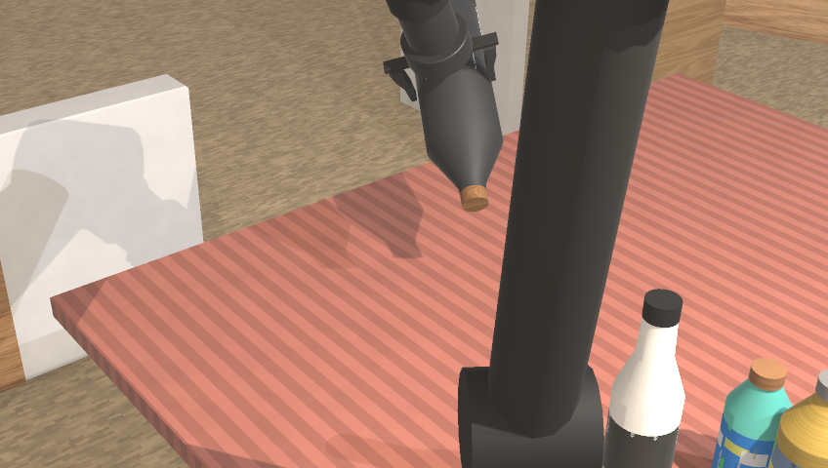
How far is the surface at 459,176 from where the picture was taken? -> The surface at 459,176 sits 117.0 cm from the camera.
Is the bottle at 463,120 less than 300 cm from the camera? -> Yes.
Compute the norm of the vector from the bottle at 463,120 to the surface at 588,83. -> The vector from the bottle at 463,120 to the surface at 588,83 has a length of 62.7 cm.
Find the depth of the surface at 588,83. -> Relative to the camera, the surface at 588,83 sits at a depth of 54.6 cm.
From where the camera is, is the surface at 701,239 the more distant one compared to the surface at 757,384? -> Yes.
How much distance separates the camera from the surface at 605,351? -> The surface at 605,351 has a depth from the camera of 116.4 cm.
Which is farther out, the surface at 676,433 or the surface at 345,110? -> Of the surface at 676,433 and the surface at 345,110, the more remote from the camera is the surface at 345,110.
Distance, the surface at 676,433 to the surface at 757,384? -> Measured point to point, the surface at 676,433 and the surface at 757,384 are 8.8 cm apart.
